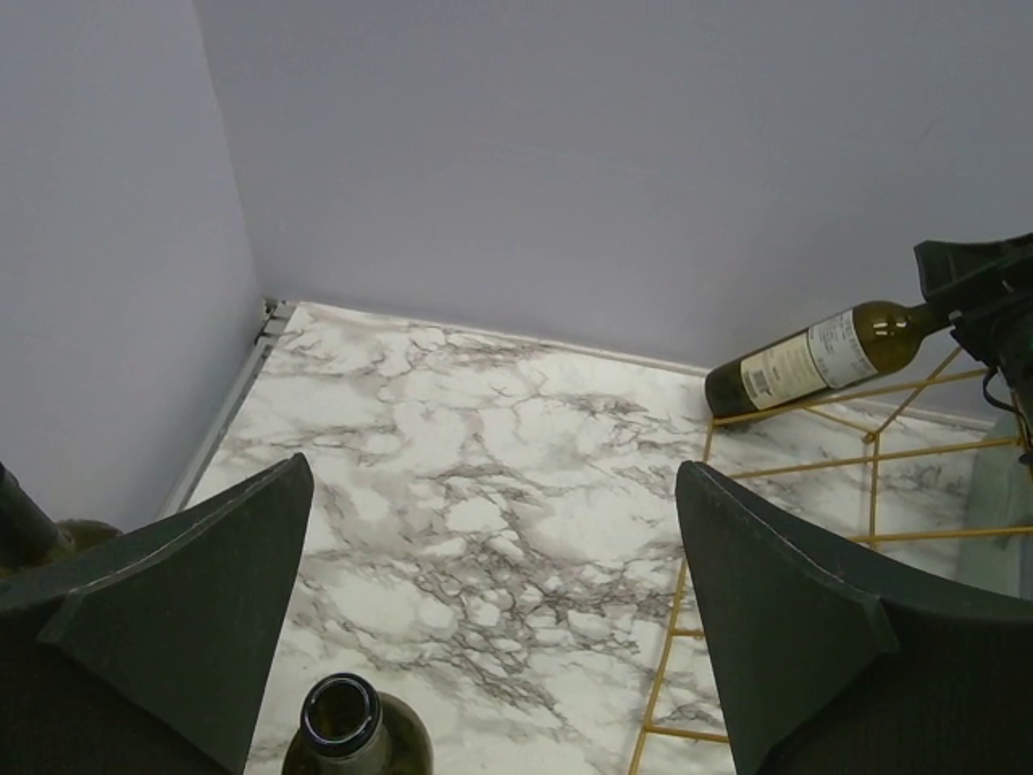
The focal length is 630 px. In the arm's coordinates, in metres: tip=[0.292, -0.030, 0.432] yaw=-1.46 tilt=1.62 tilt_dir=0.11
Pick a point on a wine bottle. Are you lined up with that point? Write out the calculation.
Wine bottle: at (34, 541)
Going straight down, the gripper lands at: (437, 743)
Offset right in the image ~ -0.200 m
Offset up in the image ~ 0.065 m
Image right, in the arm's axes = (cos(yaw), sin(yaw)) = (cos(-1.46), sin(-1.46)) = (0.111, -0.994)
Image up, in the arm's axes = (-sin(yaw), cos(yaw)) = (0.994, 0.111)
Move = offset right * image right + offset up * image up = -0.200 * (0.111, -0.994) + 0.065 * (0.994, 0.111) = (0.042, 0.206) m
New position = tip + move = (0.292, -0.030) + (0.042, 0.206) = (0.334, 0.176) m
Distance to move = sqrt(0.042**2 + 0.206**2) = 0.210 m
Lined up (within 0.02 m)? 0.210 >= 0.02, so no
